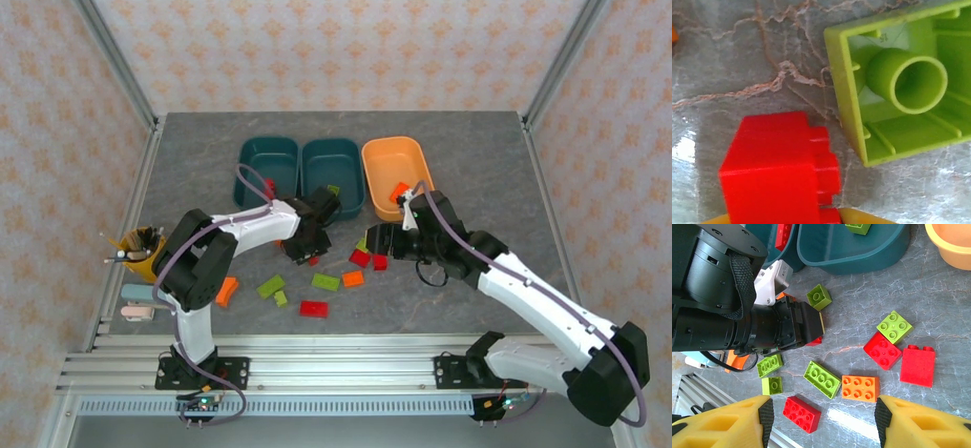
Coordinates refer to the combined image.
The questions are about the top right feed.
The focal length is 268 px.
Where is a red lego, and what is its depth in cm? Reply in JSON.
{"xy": [777, 182], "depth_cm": 5.4}
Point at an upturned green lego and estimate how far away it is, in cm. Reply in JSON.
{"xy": [914, 79], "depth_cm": 6.9}
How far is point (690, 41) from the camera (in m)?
0.07
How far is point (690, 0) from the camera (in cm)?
6.8
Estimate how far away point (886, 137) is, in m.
0.07
